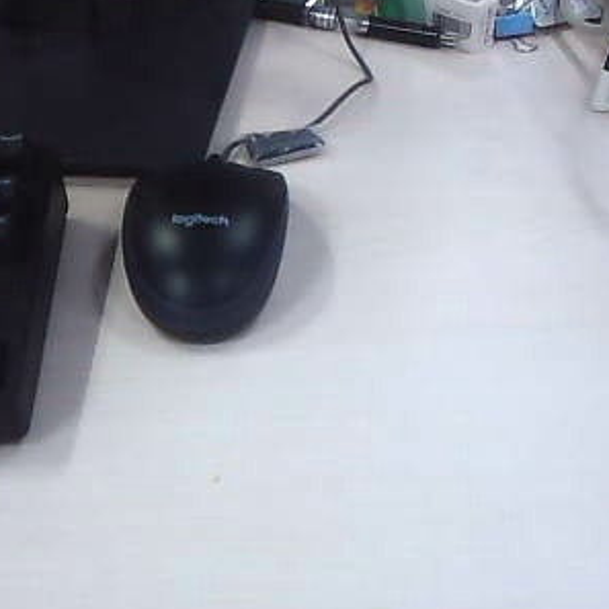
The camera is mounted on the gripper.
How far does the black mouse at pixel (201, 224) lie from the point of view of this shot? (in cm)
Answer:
About 32.7 cm.
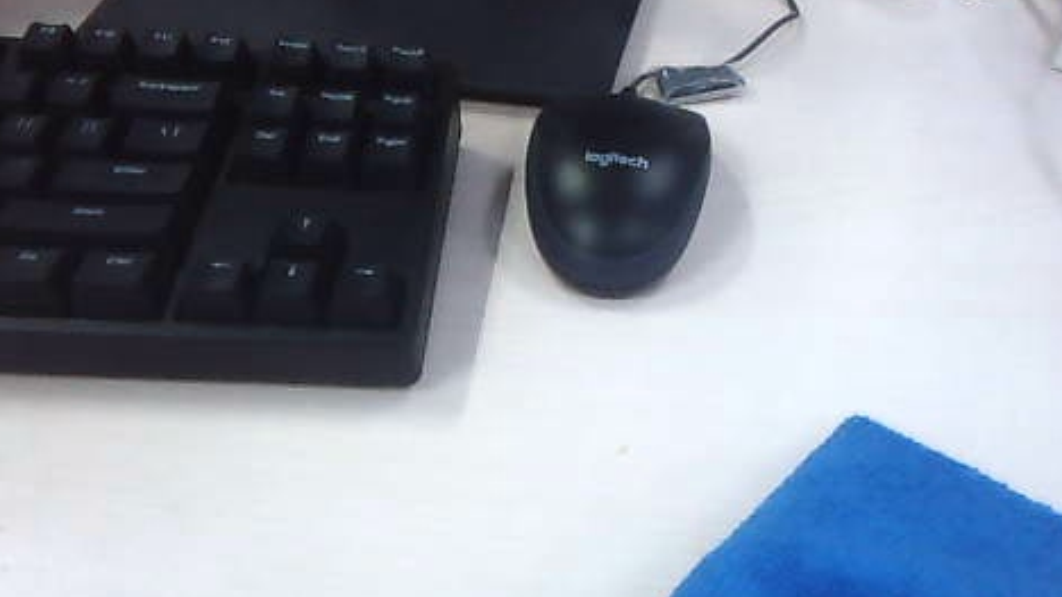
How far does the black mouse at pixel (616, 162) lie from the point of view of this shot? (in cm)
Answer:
About 32.5 cm.
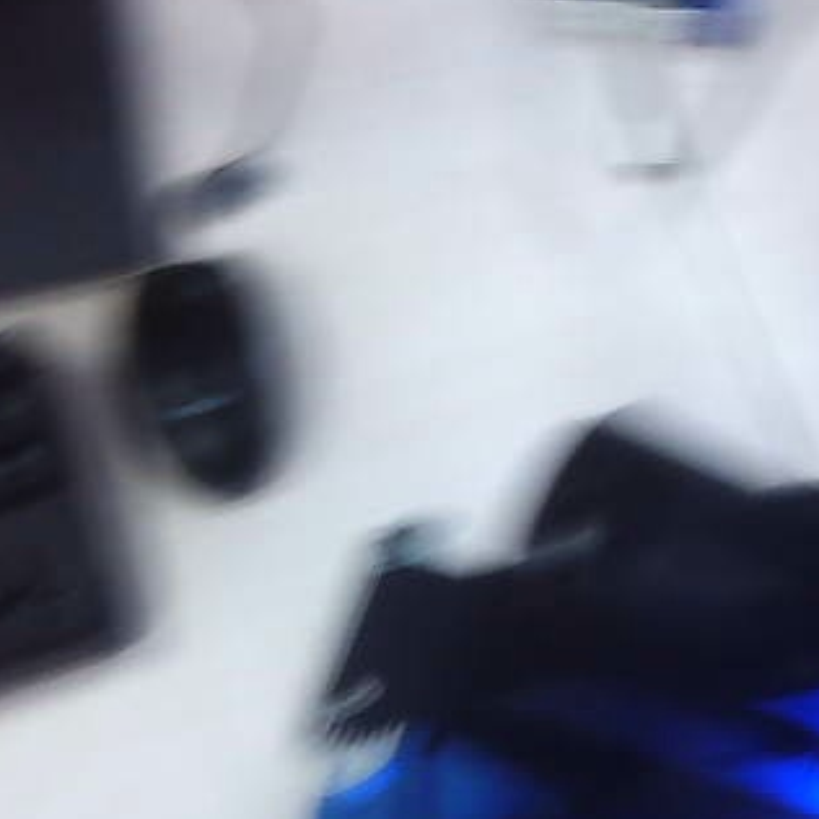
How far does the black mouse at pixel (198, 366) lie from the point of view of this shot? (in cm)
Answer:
About 47.1 cm.
